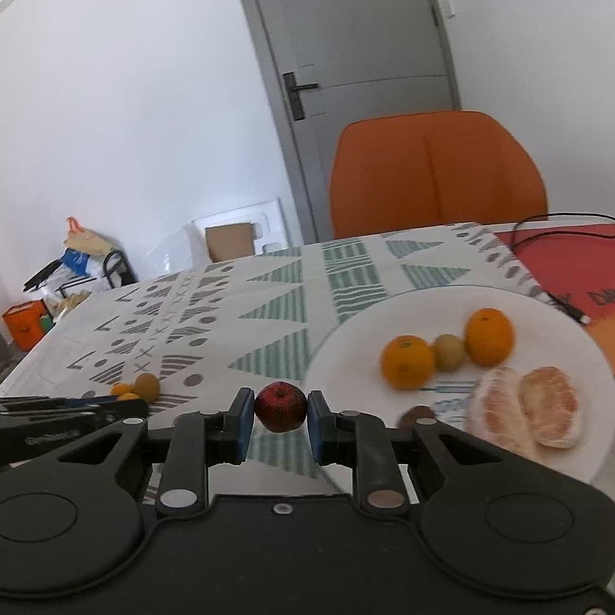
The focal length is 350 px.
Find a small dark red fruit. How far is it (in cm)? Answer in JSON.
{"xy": [279, 404], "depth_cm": 12.5}
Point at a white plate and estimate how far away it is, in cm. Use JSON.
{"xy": [345, 364], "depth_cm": 24.1}
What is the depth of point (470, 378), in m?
0.226
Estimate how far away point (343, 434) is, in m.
0.094
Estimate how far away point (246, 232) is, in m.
1.712
